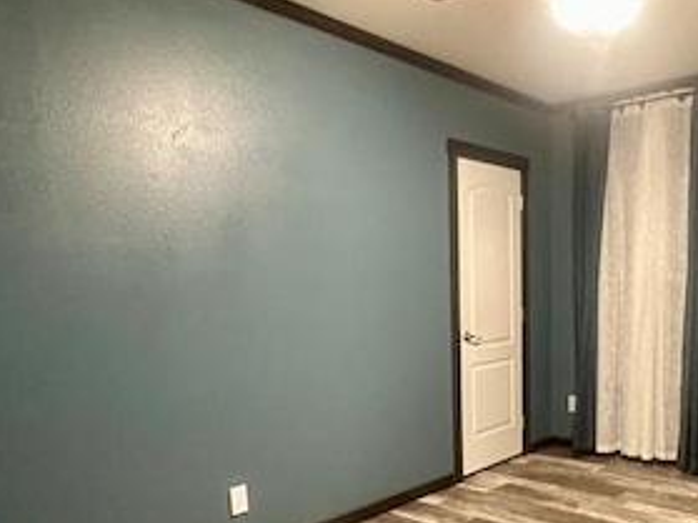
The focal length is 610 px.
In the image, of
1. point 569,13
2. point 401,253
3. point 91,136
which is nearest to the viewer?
point 569,13

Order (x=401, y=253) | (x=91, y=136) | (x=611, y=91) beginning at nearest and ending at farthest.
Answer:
1. (x=91, y=136)
2. (x=401, y=253)
3. (x=611, y=91)

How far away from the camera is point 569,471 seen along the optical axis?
3.71 m

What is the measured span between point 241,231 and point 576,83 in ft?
8.05

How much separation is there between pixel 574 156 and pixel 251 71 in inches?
95.9

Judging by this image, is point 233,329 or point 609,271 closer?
point 233,329

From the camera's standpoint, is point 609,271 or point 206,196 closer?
point 206,196

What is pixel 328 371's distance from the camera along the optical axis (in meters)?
3.08

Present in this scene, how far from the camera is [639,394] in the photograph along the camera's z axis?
379cm

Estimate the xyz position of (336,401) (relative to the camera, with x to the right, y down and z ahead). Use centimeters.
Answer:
(-4, 73, 309)

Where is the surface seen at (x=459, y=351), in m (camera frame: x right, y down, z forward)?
(0.71, 0.58, 3.73)

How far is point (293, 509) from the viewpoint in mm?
2894

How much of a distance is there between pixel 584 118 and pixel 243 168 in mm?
2556

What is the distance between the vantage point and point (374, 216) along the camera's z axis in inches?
131

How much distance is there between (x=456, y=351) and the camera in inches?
146

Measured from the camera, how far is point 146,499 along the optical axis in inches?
97.6

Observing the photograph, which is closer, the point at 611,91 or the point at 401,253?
the point at 401,253

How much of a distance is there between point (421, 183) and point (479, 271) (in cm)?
74

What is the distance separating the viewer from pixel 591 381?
403 centimetres

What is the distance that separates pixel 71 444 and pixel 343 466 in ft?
4.21

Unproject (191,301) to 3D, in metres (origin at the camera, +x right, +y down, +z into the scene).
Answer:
(-0.60, 0.19, 2.68)

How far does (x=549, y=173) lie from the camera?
176 inches

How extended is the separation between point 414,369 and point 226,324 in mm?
1184
